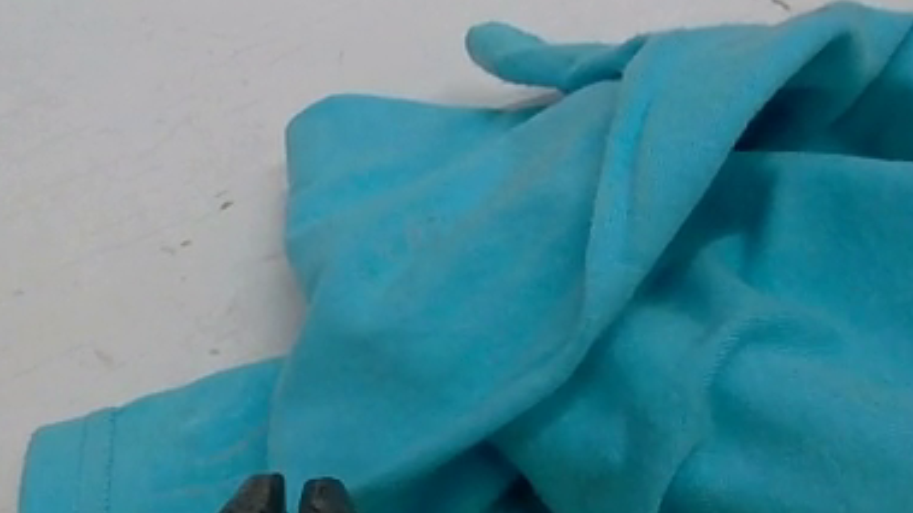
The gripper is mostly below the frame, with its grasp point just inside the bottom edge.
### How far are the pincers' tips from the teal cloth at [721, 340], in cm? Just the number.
6.7

